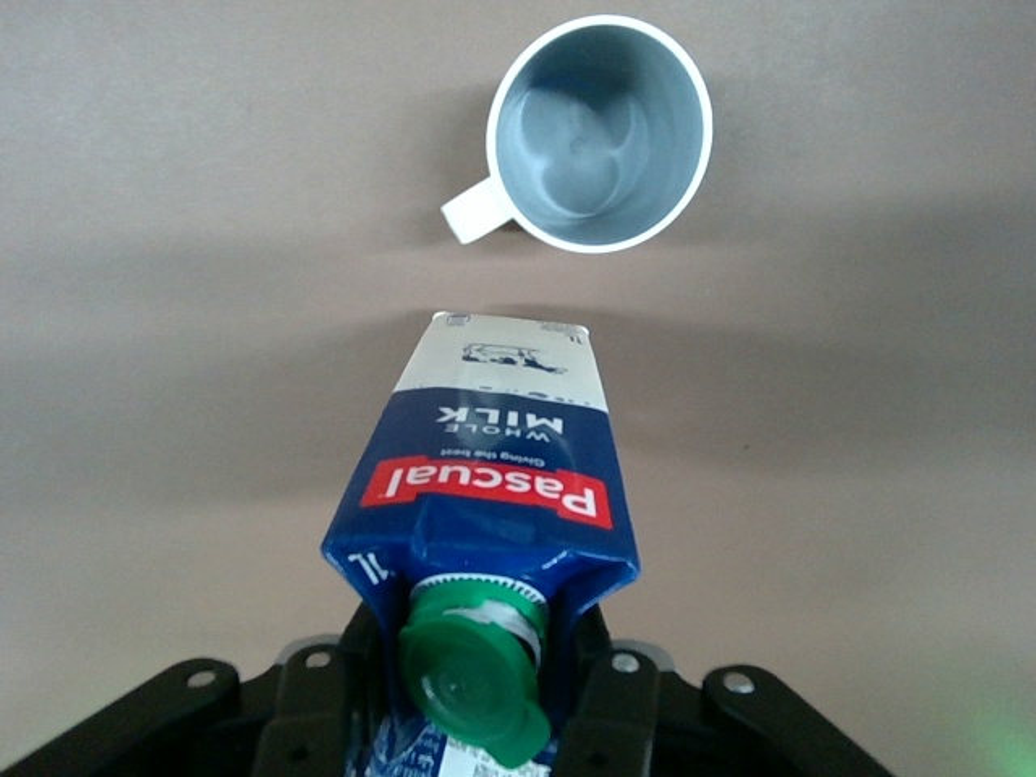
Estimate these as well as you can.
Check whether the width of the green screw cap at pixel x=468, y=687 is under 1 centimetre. No.
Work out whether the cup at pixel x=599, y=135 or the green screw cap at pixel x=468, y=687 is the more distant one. The cup.
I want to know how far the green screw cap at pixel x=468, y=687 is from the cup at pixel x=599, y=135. ~0.274 metres.
